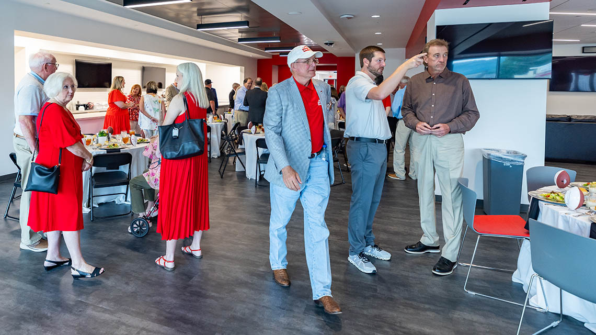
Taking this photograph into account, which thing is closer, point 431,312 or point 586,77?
point 431,312

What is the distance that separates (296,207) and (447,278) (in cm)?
250

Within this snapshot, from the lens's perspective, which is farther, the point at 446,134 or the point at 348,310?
the point at 446,134

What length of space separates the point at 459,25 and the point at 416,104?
223 cm

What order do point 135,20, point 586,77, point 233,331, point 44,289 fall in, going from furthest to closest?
1. point 586,77
2. point 135,20
3. point 44,289
4. point 233,331

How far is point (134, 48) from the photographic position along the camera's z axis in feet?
33.9

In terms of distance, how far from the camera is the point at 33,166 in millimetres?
2896

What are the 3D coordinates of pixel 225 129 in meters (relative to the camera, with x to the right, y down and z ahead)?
(-1.76, -0.93, 9.54)

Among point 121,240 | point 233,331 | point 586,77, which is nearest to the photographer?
point 233,331

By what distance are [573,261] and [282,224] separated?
1.71 m

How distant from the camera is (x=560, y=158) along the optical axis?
8.84m

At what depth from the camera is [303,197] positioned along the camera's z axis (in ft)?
8.73

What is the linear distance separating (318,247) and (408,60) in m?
1.46

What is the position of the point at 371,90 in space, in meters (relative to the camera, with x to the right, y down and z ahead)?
(0.55, -0.58, 2.99)

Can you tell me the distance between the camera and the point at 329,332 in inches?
96.0

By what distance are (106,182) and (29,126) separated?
1.30m

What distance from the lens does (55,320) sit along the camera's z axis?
2547 mm

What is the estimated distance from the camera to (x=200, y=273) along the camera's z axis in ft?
10.7

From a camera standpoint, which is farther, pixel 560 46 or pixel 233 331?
pixel 560 46

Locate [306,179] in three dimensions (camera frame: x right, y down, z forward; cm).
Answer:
(5, 8, 262)

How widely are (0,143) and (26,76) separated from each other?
4.07 meters

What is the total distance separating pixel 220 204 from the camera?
5.36 meters

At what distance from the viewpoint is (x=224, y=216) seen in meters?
4.81
